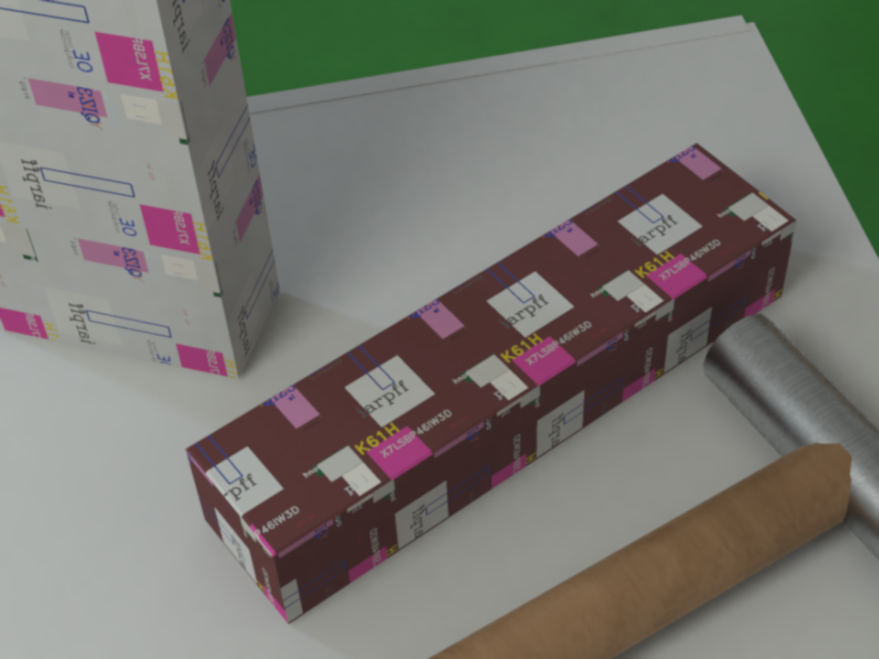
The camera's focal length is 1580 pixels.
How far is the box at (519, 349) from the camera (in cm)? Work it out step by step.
Real size ≈ 20.3 cm
Edges: (225, 544), (758, 191)
Size in the image = √((758 - 225)² + (544 - 191)²) = 639 px
Depth = focal length · real size / size in the image = 1580 · 20.3 / 639 = 50.2 cm
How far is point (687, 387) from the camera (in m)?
0.510
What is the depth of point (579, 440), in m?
0.498
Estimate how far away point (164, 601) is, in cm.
46.6
